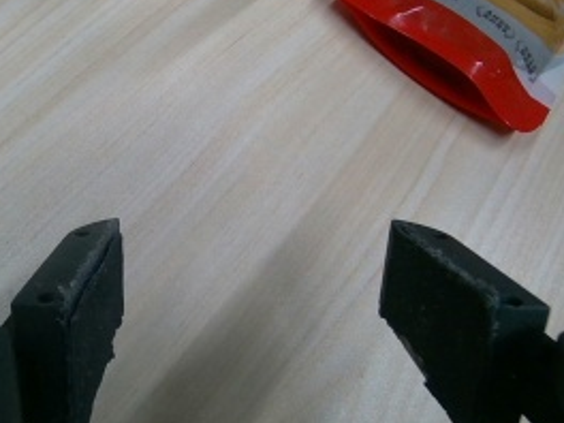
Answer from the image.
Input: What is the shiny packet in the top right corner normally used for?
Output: Holding a packaged product
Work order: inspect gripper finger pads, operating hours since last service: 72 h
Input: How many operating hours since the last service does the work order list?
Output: 72 h
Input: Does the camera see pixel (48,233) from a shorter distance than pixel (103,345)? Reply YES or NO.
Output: NO
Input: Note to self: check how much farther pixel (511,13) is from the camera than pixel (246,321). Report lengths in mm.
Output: 54 millimeters
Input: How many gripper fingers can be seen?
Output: There are two gripper fingers in view.
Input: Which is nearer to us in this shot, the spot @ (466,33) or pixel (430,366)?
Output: pixel (430,366)
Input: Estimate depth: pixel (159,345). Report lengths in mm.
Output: 119 millimeters
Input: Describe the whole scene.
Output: Two black gripper fingers reach in from the lower left and lower right over a pale surface with a wood grain. In the top right corner there is part of a shiny packet with a red edge. The rest of the surface is empty.
